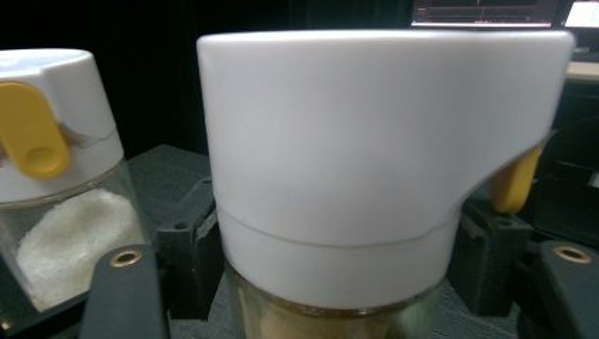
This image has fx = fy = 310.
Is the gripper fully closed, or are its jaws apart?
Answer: The gripper's jaws are apart.
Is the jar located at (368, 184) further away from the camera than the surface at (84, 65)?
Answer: no
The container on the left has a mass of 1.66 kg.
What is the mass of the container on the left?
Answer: 1.66 kg
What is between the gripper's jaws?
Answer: A clear container with a white lid and a yellow tab is between the jaws.
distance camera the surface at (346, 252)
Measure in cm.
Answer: 5.6cm
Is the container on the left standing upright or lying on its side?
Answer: Standing upright
